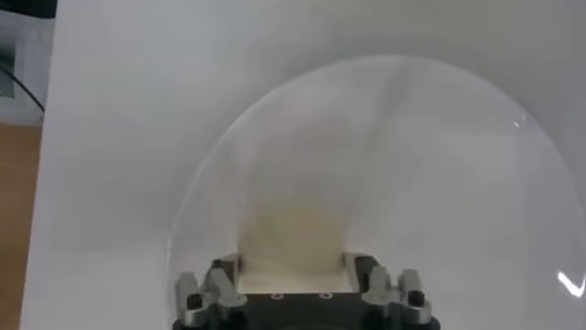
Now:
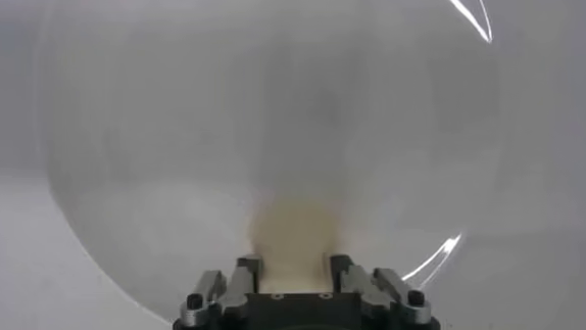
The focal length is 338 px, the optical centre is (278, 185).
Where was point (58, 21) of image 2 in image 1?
[202, 186]
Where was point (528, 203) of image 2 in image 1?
out of view
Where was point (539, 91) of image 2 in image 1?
out of view
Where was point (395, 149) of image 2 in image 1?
[473, 309]
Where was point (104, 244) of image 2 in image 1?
out of view
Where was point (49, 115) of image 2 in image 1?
[179, 265]
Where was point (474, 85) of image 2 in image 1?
[554, 257]
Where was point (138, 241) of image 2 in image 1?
out of view
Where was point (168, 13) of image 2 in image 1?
[291, 178]
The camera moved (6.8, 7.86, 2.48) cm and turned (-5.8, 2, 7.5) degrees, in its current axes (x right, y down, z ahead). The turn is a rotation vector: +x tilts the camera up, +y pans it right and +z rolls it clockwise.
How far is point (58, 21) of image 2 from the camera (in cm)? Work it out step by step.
Same point in image 1: (202, 186)
Lens distortion: small
Without the rotation = (202, 186) rotated by (5.8, -2, -7.5) degrees = (188, 162)
Shift in y = 162 - 21 = 141 px
Pixels from centre = 162 - 185 = -23 px
Depth = (focal length * move down - pixels from centre * move ahead) / shift = (338 * 7.86 - (-23) * 2.48) / 141 = (2656.68 - (-57.04)) / 141 = 2713.72 / 141 = 19.2 cm
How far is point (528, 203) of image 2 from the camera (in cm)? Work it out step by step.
Same point in image 1: out of view, so can't triangulate
Depth: about 29.0 cm
